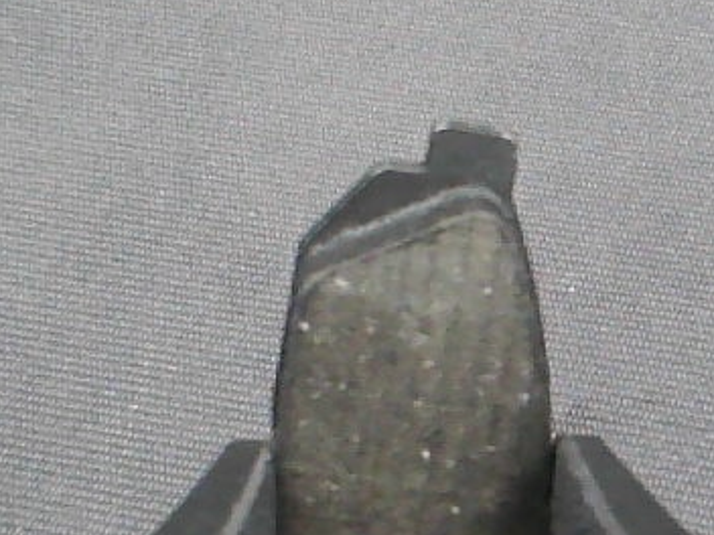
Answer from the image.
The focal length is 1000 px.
Estimate how far from the lens pixel (615, 333) is. Answer in millimeters. No need to be exact. Spell it out. Two hundred seventy-two millimetres.
Estimate how far from the lens the belt at (414, 398) is. Answer in millimeters. No need to be exact. Spell it out. One hundred sixteen millimetres.
Estimate how far from the lens pixel (173, 440) is. Answer in millimeters. No need to be exact. Spell it out. Two hundred sixty-eight millimetres.
Estimate how far from the lens pixel (637, 519) is. Answer in millimeters. No need to be exact. Spell it out. Ninety-six millimetres.
Estimate how far from the lens pixel (280, 86) is. Answer in millimeters. No need to be exact. Spell it out. Three hundred ten millimetres.
